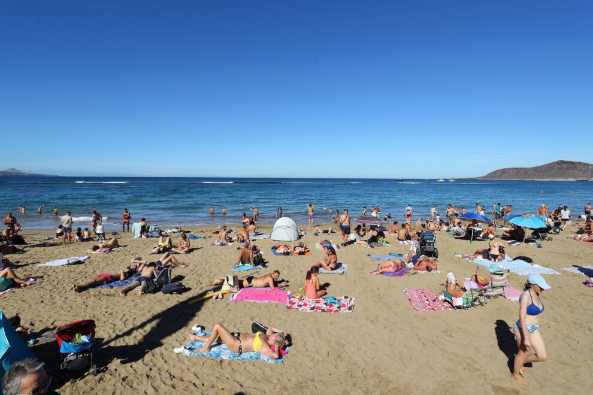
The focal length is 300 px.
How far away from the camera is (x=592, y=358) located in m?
5.35

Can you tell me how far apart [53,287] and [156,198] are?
3609cm

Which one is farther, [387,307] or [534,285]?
[387,307]

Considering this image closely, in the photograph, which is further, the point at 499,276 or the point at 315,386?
the point at 499,276

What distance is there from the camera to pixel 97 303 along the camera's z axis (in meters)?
7.32

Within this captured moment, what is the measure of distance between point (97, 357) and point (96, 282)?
384 cm

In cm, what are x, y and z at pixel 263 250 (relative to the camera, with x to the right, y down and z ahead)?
(-147, 234, 1316)

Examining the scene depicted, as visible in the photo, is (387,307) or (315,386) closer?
(315,386)

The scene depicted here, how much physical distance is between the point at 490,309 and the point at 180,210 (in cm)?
2881

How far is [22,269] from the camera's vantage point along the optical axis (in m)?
9.89

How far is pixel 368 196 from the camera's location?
54.9 metres

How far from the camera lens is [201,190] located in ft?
193

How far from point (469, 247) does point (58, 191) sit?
60.1 metres

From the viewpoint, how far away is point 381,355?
17.9ft

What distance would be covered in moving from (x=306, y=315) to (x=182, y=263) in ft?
19.3

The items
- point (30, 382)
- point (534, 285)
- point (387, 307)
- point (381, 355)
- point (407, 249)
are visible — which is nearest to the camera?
point (30, 382)

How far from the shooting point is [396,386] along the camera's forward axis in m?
4.69

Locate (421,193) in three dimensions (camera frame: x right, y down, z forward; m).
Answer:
(26.20, -0.82, 62.44)

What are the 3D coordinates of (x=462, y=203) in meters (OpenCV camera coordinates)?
(25.04, 0.86, 44.84)

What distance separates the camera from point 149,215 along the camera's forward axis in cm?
2728

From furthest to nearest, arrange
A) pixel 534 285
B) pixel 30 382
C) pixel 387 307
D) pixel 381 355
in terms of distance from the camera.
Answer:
pixel 387 307 > pixel 381 355 > pixel 534 285 > pixel 30 382

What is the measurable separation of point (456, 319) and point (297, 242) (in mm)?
8881

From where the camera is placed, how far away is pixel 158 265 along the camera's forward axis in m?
9.79
